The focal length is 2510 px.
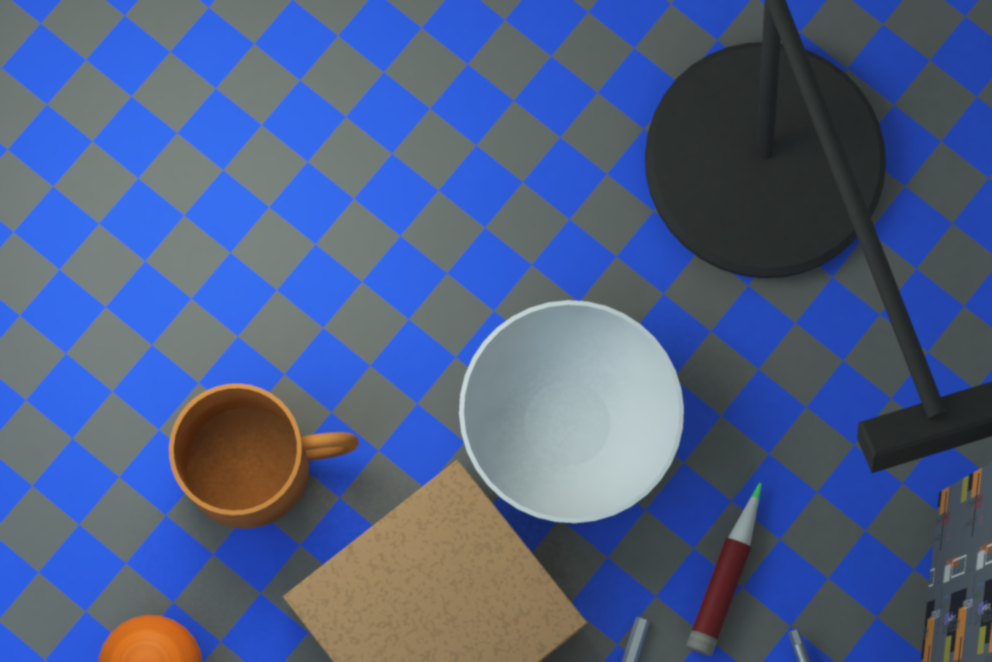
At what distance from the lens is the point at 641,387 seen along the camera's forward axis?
1.726 m

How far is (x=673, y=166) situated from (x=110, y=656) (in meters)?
0.513

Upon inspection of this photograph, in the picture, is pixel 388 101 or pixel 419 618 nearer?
pixel 419 618

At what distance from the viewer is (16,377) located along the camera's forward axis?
68.47 inches

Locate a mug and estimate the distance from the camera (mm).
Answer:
[246,455], 1729 mm

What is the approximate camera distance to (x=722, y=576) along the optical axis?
1.707 meters

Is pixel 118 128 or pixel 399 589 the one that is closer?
pixel 399 589

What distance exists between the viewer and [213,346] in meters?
1.746

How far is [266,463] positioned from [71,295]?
0.182m

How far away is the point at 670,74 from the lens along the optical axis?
178.7 cm

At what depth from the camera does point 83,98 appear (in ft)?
5.824

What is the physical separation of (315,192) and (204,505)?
10.12 inches

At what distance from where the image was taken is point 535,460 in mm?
1731

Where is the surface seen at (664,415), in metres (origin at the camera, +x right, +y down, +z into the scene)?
(0.115, 0.057, 1.708)

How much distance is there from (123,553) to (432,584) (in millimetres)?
223

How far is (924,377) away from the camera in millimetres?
1491

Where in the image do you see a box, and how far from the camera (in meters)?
(437, 586), 1.654 meters

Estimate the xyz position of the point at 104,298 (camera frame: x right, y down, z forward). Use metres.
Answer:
(-0.273, -0.023, 1.750)
